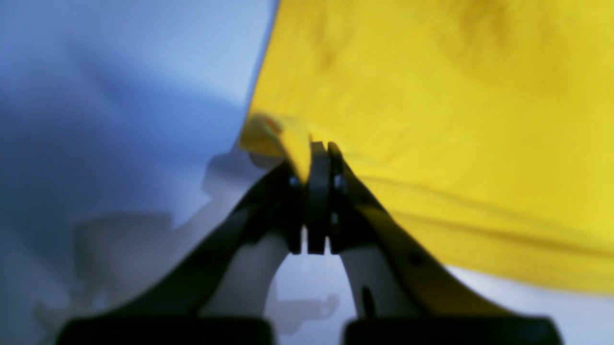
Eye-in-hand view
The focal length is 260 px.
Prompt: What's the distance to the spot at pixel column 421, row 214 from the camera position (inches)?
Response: 6.9

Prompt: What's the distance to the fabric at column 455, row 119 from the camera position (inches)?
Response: 7.2

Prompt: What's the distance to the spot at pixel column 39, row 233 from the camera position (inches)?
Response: 6.0

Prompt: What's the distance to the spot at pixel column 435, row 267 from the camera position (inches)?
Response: 2.4

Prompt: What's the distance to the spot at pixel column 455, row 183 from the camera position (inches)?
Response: 7.0

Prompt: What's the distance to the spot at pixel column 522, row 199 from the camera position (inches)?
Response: 7.4

